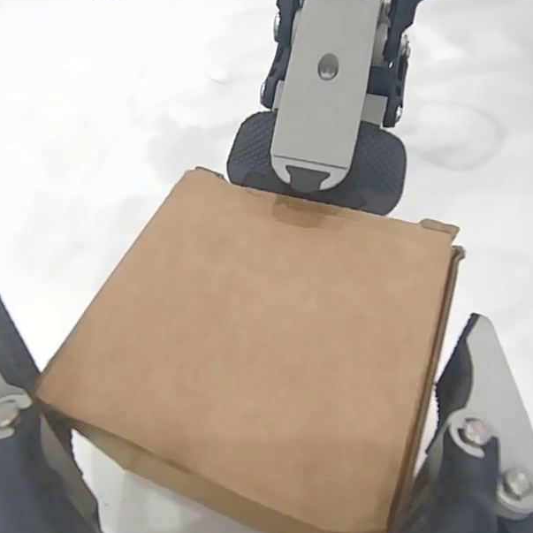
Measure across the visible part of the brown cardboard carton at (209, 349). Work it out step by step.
Physical span ≈ 8.6 cm
Opposite edges: (79, 320), (428, 400)
Apparent span = √((428 - 79)² + (400 - 320)²) = 358 px
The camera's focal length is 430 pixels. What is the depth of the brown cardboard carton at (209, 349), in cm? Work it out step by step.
Distance from the camera = focal length × physical span / apparent span = 430 × 8.6 / 358 = 10.3 cm
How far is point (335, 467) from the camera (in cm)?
8.7
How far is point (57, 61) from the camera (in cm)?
32.1
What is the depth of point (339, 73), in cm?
11.6
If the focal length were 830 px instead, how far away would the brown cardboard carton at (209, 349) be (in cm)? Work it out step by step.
Distance from the camera = focal length × physical span / apparent span = 830 × 8.6 / 358 = 19.9 cm
